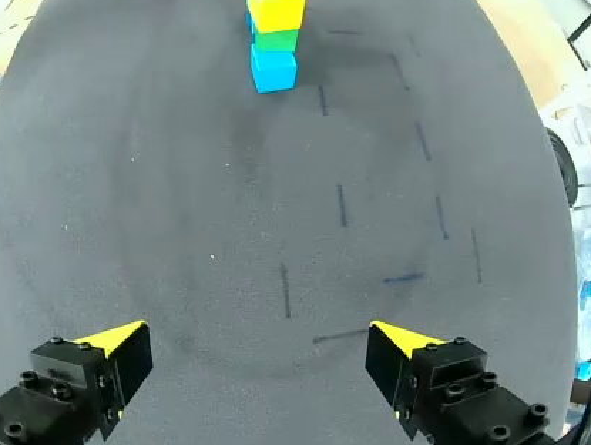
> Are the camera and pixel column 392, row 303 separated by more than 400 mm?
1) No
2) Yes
1) No
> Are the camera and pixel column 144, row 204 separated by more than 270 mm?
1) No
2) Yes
1) No
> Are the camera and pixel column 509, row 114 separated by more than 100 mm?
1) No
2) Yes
2) Yes
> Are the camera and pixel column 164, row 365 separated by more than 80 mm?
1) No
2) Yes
2) Yes
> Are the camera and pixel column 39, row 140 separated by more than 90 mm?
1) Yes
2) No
1) Yes
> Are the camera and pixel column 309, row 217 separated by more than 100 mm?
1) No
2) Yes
2) Yes
